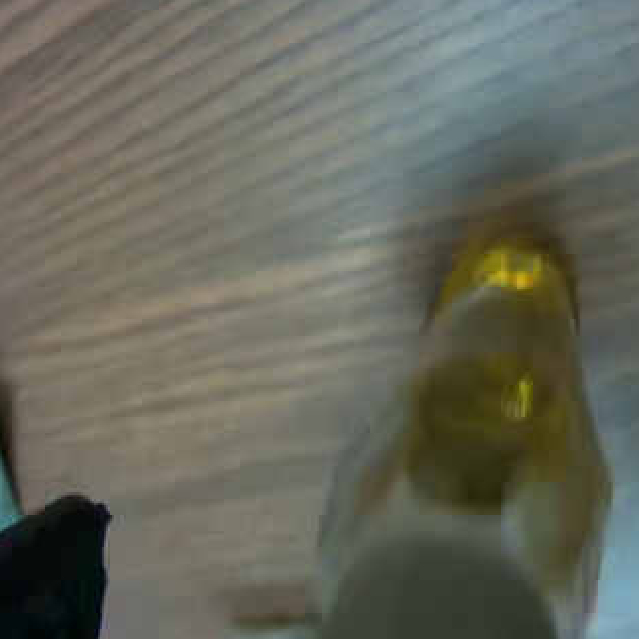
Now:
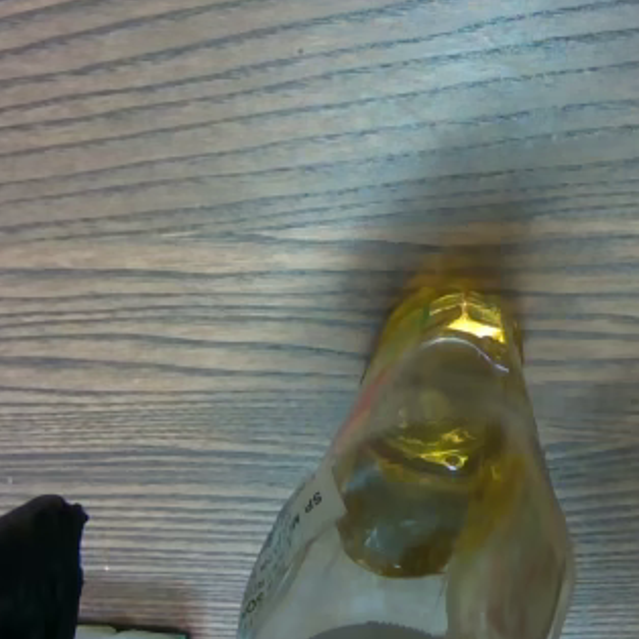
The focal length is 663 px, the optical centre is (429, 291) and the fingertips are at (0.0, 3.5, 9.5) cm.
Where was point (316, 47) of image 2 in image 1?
[317, 63]
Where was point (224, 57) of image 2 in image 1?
[241, 96]
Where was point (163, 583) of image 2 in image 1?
[307, 579]
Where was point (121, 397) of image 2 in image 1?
[230, 422]
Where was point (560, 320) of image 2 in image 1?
[608, 256]
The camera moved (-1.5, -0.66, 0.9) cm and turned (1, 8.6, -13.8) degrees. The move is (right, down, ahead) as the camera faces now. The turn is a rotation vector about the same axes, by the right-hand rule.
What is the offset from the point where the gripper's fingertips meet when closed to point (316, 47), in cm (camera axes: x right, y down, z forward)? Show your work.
Same point in image 1: (317, 63)
Lens distortion: small
Without the rotation = (317, 63) rotated by (-1, -8.6, 13.8) degrees = (272, 36)
Parallax in x = 272 − 316 = -44 px
Pixels from centre = 272 − 429 = -157 px
Depth = (focal length × move right − pixels from centre × move ahead) / parallax = (663 × (-1.5) − (-157) × 0.9) / (-44) = (-994.5 − (-141.3)) / (-44) = -853.2 / (-44) = 19.4 cm
Right of the camera = (x − centre x) × depth / focal length = (316 − 429) × 19.4 / 663 = -3.3 cm
Down from the camera = (y − centre y) × depth / focal length = (47 − 291) × 19.4 / 663 = -7.1 cm
From the fingertips = (right, down, depth) − fingertips = (-3.3, -7.1, 19.4) − (0.0, 3.5, 9.5) = (-3.3, -10.6, 9.9) cm
If I closed now, would that point be between the fingertips? no
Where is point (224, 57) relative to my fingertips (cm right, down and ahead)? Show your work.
Same point in image 1: (241, 96)
Lens distortion: small
Without the rotation = (241, 96) rotated by (-1, -8.6, 13.8) degrees = (185, 46)
Parallax in x = 185 − 224 = -39 px
Pixels from centre = 185 − 429 = -244 px
Depth = (focal length × move right − pixels from centre × move ahead) / parallax = (663 × (-1.5) − (-244) × 0.9) / (-39) = (-994.5 − (-219.6)) / (-39) = -774.9 / (-39) = 19.9 cm
Right of the camera = (x − centre x) × depth / focal length = (224 − 429) × 19.9 / 663 = -6.2 cm
Down from the camera = (y − centre y) × depth / focal length = (57 − 291) × 19.9 / 663 = -7.0 cm
From the fingertips = (right, down, depth) − fingertips = (-6.2, -7.0, 19.9) − (0.0, 3.5, 9.5) = (-6.2, -10.5, 10.4) cm
If I closed now, would that point be between the fingertips? no
